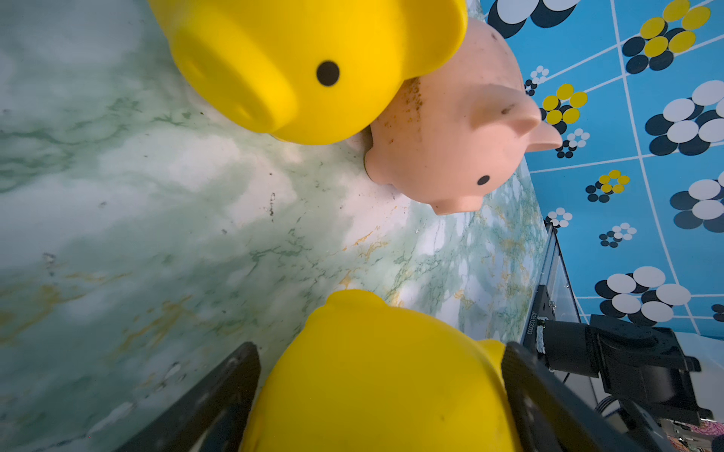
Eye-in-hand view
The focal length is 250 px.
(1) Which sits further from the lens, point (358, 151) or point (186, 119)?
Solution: Point (358, 151).
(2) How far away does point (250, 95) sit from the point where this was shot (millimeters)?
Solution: Approximately 83 millimetres.
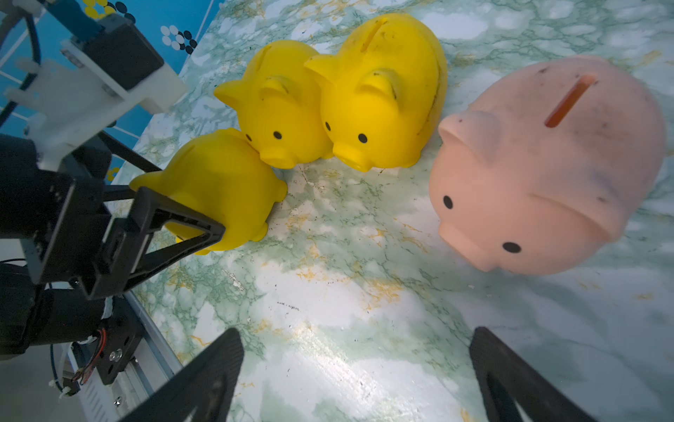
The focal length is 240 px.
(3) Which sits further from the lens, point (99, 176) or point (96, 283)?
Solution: Point (99, 176).
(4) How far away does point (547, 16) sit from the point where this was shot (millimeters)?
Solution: Approximately 231 millimetres.
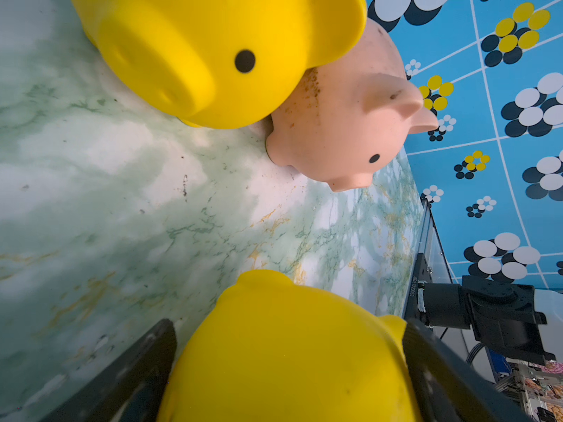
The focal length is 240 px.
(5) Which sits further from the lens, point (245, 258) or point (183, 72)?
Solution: Point (245, 258).
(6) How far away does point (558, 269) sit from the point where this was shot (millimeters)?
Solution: Approximately 562 millimetres.
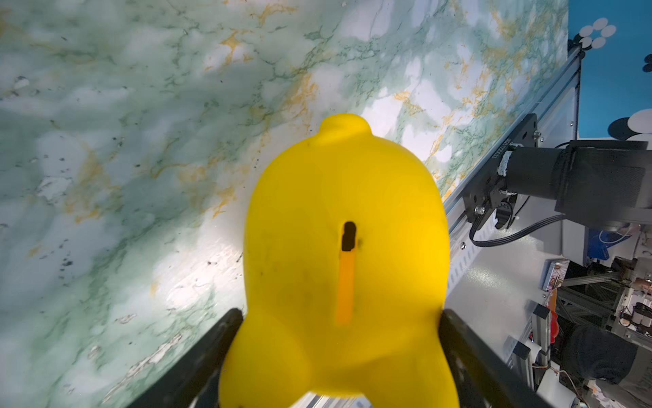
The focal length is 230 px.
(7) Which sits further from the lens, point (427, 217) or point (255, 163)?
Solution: Point (255, 163).
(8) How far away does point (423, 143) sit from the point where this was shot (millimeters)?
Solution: Approximately 240 millimetres.
